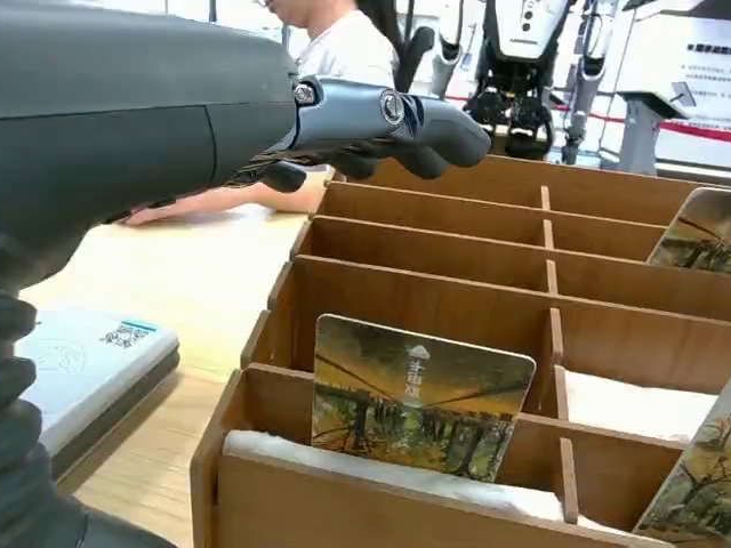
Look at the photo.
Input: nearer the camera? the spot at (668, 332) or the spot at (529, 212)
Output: the spot at (668, 332)
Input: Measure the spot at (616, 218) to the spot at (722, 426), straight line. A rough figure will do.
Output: about 12 centimetres
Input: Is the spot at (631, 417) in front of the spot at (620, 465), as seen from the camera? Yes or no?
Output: no
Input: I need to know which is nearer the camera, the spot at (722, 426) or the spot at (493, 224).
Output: the spot at (722, 426)
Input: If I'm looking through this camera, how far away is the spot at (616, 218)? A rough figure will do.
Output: about 21 centimetres
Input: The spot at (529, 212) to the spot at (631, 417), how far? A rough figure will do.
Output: about 8 centimetres
